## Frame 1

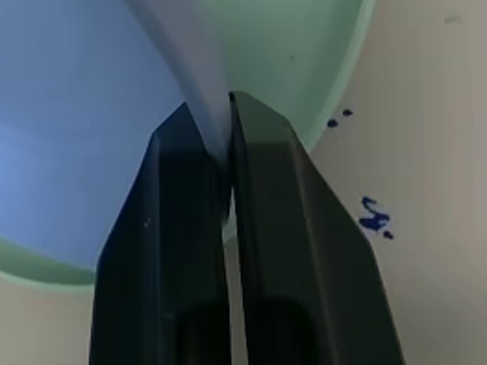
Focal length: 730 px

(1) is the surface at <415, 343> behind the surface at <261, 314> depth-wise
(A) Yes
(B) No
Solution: A
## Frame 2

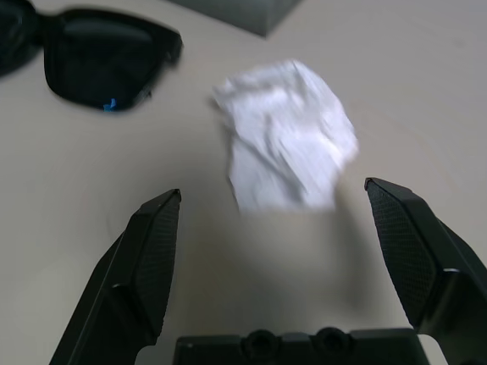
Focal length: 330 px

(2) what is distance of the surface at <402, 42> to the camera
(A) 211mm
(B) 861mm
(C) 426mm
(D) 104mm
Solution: A
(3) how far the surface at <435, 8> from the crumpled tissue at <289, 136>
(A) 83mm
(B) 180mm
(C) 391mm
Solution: B
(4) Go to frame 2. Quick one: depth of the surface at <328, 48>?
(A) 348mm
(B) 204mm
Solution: B
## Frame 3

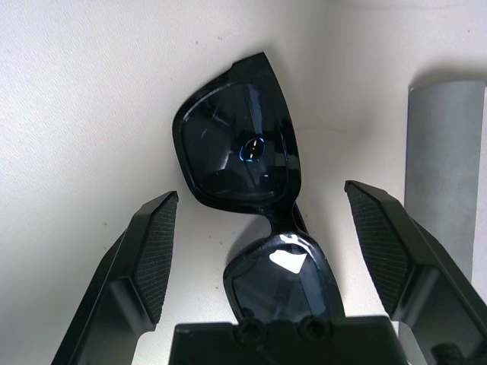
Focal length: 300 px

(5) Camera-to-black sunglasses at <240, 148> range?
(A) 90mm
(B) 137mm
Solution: B
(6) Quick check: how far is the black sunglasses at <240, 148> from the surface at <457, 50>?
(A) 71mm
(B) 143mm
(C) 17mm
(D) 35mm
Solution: B
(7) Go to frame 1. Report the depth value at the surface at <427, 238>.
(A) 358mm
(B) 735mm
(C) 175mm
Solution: C
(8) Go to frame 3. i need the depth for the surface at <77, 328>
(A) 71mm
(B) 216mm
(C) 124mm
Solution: A
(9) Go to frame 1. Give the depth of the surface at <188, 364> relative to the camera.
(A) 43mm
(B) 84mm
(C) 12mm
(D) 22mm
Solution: B
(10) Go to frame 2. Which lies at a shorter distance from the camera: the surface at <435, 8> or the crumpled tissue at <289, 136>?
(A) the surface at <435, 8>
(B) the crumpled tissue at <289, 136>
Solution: B
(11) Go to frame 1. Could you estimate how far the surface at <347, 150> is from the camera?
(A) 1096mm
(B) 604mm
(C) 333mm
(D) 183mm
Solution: D
